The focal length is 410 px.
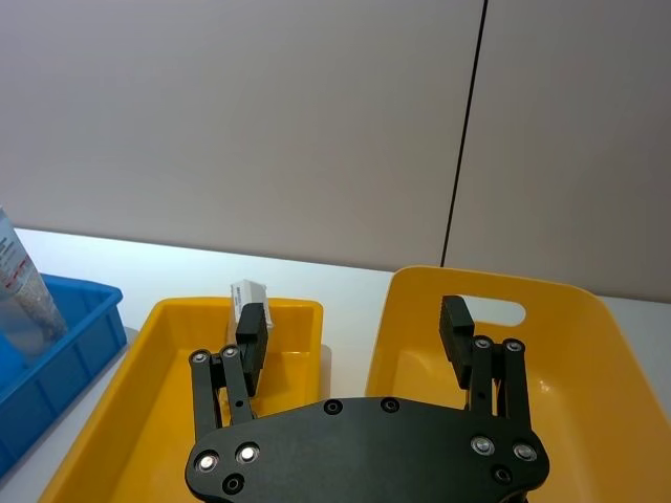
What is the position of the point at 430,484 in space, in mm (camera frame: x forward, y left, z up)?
(102, -23, -58)

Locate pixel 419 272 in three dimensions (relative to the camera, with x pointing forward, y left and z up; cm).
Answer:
(43.0, -8.6, -2.3)

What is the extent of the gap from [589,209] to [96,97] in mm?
678

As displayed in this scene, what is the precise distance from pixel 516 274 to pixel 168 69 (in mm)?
556

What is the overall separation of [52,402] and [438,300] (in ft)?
1.304

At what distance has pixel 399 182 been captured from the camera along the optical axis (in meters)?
0.560

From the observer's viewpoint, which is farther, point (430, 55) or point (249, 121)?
point (249, 121)

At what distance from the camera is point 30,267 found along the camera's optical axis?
403 millimetres

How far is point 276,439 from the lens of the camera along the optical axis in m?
0.115

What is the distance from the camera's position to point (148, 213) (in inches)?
26.13

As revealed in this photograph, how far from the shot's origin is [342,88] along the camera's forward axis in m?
0.506

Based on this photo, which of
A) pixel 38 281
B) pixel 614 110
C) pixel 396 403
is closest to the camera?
pixel 396 403

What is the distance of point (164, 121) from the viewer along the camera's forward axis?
57.2 centimetres

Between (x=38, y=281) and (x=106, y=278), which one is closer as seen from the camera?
(x=38, y=281)

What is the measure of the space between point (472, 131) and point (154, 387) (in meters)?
0.463

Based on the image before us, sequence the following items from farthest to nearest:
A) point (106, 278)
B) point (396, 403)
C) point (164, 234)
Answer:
1. point (164, 234)
2. point (106, 278)
3. point (396, 403)

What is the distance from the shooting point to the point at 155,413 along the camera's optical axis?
0.408 meters

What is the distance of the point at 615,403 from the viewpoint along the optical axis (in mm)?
353

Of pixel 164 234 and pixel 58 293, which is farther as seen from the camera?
pixel 164 234

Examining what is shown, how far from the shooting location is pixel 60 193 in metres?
0.666

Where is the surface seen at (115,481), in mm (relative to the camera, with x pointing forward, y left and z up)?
(350, 190, -198)

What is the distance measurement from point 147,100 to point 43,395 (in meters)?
0.386

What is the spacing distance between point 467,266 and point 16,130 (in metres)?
0.705
